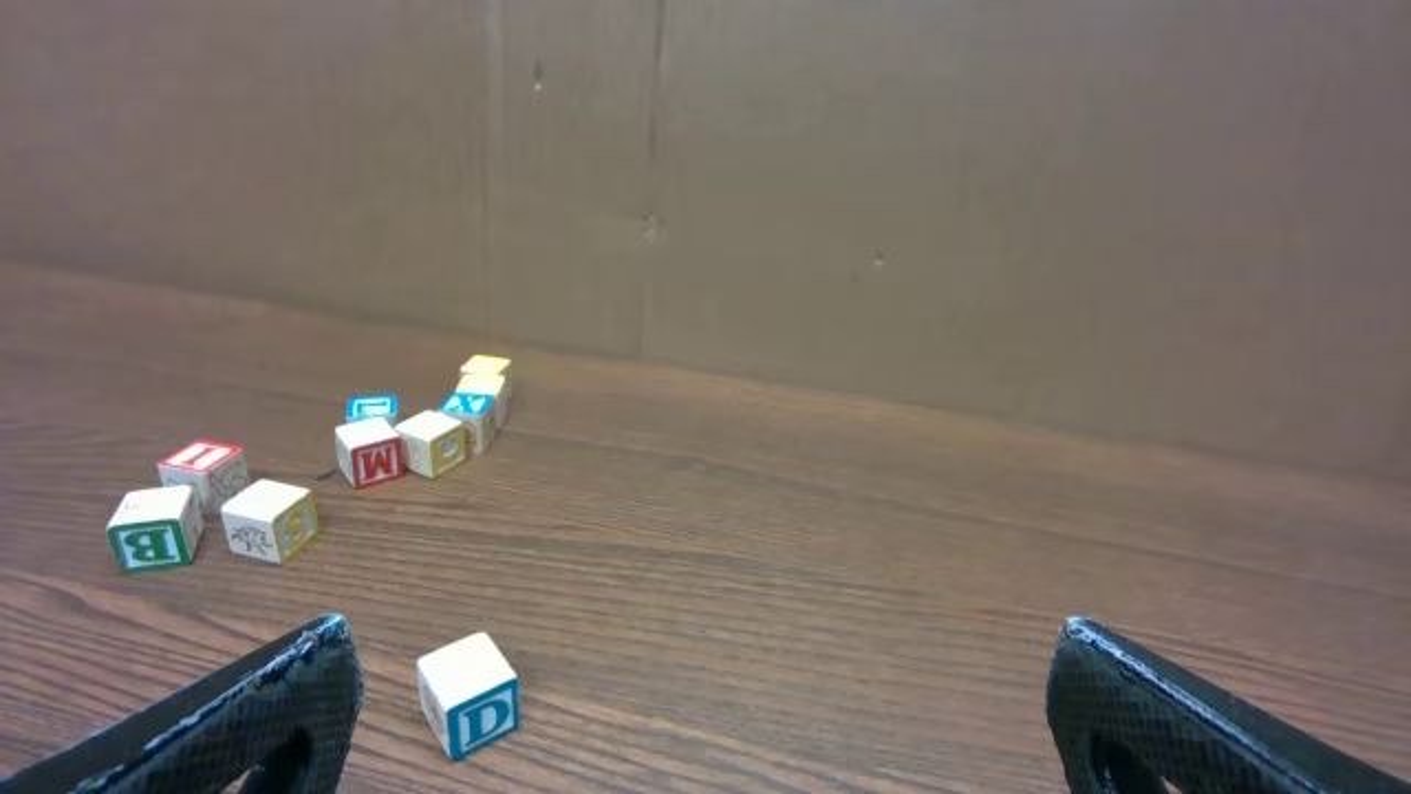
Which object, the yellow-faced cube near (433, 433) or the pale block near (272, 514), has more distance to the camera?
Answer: yellow-faced cube
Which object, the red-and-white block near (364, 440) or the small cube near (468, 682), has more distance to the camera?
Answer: red-and-white block
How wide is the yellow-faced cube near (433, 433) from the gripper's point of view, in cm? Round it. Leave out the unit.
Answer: 4
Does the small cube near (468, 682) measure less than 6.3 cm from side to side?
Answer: yes
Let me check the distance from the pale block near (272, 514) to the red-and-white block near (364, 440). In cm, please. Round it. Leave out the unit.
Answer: 8
